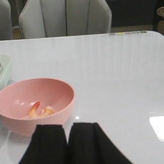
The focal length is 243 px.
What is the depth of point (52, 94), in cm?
45.1
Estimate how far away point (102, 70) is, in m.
0.608
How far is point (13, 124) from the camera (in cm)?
34.9
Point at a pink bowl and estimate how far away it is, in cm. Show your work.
Pixel: (11, 102)
Edges: (0, 117), (74, 91)
Size in the image = sqrt((74 - 0)**2 + (117 - 91)**2) = 78 px
Physical size ~ 12.5 cm
Depth = focal length * physical size / size in the image = 243 * 12.5 / 78 = 38.9 cm
